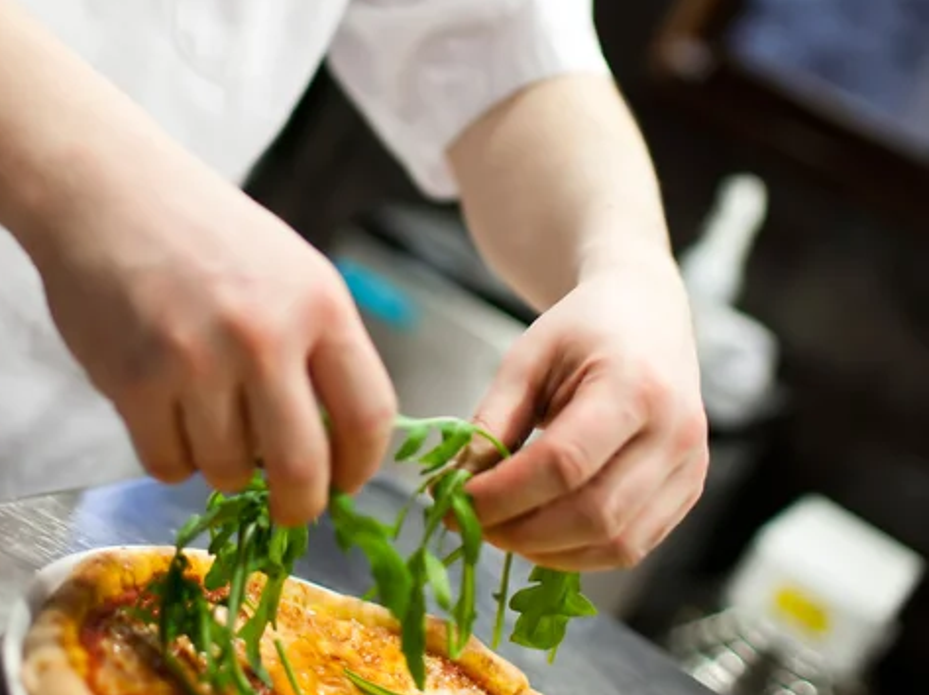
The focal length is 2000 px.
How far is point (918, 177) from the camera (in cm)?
168.6
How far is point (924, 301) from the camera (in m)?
1.695
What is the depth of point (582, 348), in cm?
89.3
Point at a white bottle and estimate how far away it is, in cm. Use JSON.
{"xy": [717, 313], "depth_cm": 161.3}
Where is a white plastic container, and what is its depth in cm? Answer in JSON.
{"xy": [825, 586], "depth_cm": 159.1}
